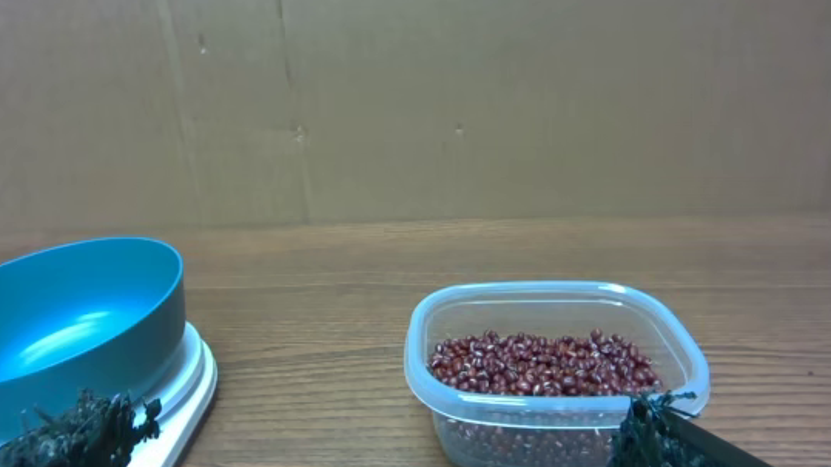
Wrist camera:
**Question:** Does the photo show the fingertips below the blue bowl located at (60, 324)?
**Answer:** Yes.

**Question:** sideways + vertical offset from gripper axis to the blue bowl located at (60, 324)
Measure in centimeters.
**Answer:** The in-plane displacement from the gripper axis to the blue bowl located at (60, 324) amounts to 25 centimeters left and 14 centimeters down.

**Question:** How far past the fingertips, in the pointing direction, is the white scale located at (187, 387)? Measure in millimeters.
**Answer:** The approach-axis offset between the TCP and the white scale located at (187, 387) is 190 millimeters.

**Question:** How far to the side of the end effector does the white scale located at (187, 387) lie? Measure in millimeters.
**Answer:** The lateral move that lines the hand up with the white scale located at (187, 387) is 129 millimeters left.

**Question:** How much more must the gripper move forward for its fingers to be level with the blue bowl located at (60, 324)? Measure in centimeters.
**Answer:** The fingertips would draw even with the blue bowl located at (60, 324) after a forward move of 25 centimeters.

